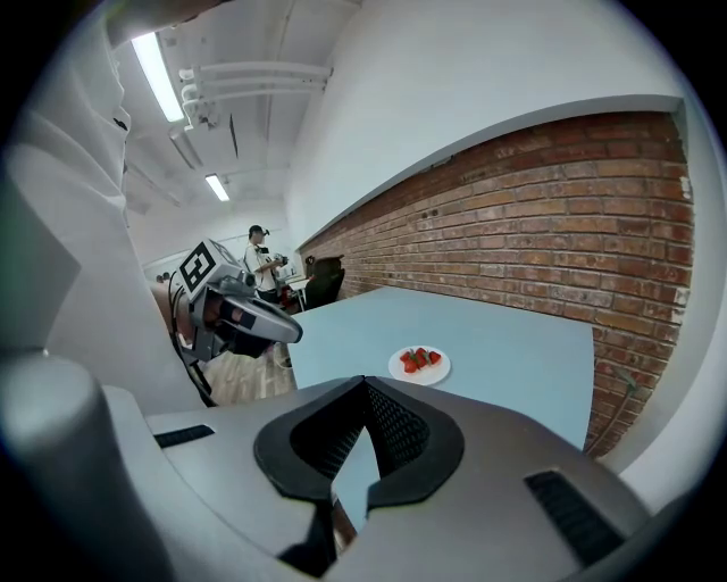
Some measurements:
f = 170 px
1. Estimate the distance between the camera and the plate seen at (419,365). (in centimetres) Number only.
38.5
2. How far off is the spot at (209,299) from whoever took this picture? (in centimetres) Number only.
16.2
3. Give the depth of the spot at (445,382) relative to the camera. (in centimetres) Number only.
33.7
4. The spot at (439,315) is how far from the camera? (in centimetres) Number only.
67.6
